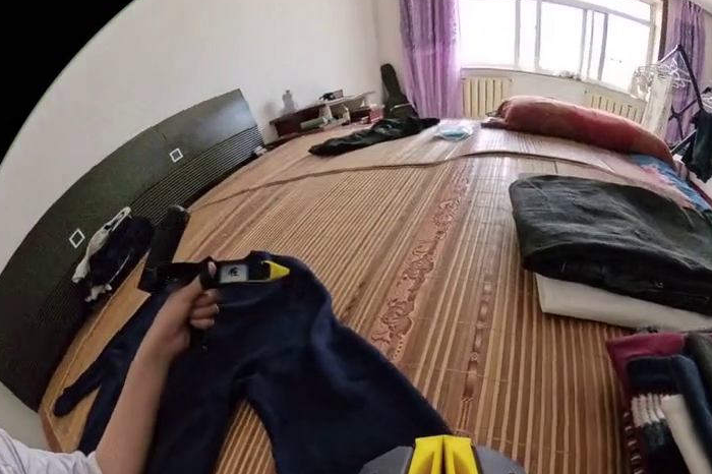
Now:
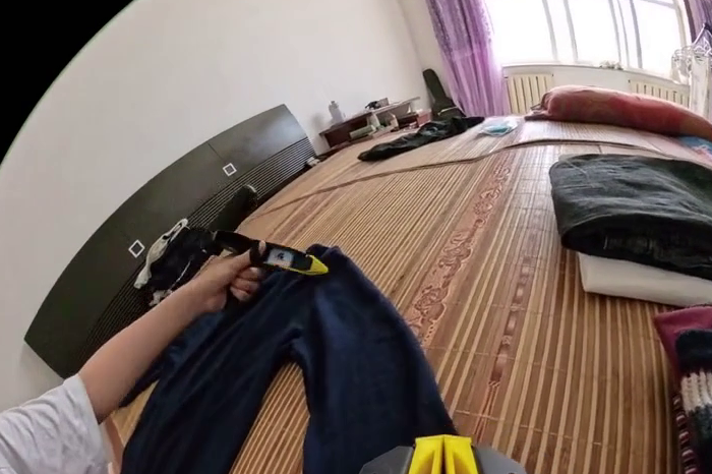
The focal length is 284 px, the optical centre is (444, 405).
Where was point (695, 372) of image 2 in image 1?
[643, 395]
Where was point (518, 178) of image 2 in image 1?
[476, 190]
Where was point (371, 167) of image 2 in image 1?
[323, 162]
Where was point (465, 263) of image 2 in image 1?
[429, 278]
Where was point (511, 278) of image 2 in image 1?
[474, 295]
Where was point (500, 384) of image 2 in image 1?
[472, 400]
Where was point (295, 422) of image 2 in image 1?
[260, 438]
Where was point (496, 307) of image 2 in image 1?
[463, 324]
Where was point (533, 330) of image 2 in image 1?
[498, 347]
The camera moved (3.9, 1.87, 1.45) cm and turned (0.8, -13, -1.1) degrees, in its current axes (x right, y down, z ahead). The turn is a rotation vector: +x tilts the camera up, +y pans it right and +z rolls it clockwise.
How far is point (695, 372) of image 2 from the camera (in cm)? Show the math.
Match in image 1: (643, 395)
Lens distortion: too large to triangulate
Depth ~ 14.4 cm
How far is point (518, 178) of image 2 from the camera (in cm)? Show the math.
Match in image 1: (476, 190)
Lens distortion: too large to triangulate
Depth ~ 46.8 cm
